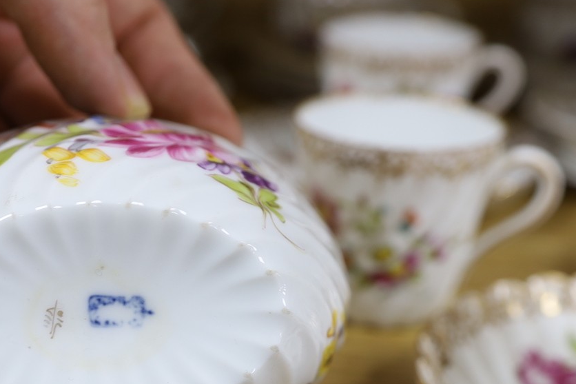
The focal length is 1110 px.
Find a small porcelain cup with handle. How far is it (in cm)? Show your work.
Position in the image: (413, 195)
Edge pixels: (300, 137), (505, 238)
Apparent size = √((505 − 300)² + (238 − 137)²) = 229 px
Real size ≈ 6.5 cm
Distance = focal length × real size / apparent size = 1110 × 6.5 / 229 = 31.5 cm
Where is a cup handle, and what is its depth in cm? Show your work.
Position in the image: (537, 202)
Edge pixels: (475, 260), (549, 152)
Apparent size = √((549 − 475)² + (260 − 152)²) = 131 px
Real size ≈ 3.7 cm
Distance = focal length × real size / apparent size = 1110 × 3.7 / 131 = 31.4 cm
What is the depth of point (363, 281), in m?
0.32
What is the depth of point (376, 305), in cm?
32.7
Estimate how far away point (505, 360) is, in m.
0.30
